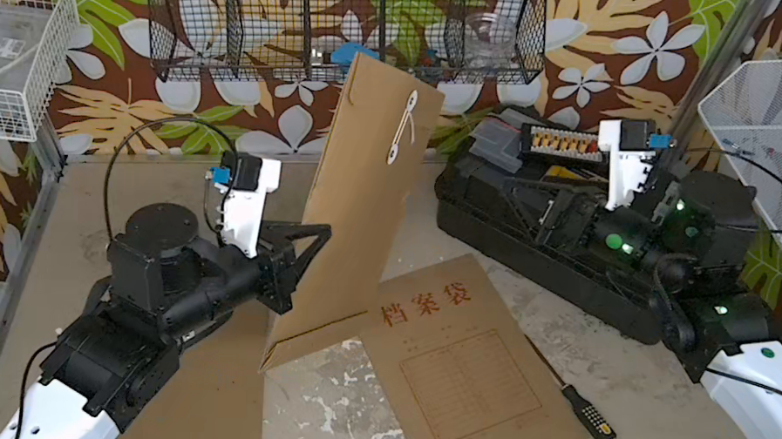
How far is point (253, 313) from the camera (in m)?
0.613
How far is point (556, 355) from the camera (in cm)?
97.5
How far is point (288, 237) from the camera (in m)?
0.599
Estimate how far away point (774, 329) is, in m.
0.534
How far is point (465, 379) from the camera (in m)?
0.940
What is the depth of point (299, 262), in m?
0.636
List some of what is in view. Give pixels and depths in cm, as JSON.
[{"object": "black wire basket", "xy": [310, 10], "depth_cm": 98.5}, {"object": "black yellow screwdriver", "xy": [603, 432], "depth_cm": 86.9}]
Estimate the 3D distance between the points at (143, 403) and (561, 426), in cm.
63.5
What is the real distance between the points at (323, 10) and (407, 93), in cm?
36.4
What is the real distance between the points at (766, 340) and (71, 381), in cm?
55.8
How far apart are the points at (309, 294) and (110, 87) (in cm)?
68.5
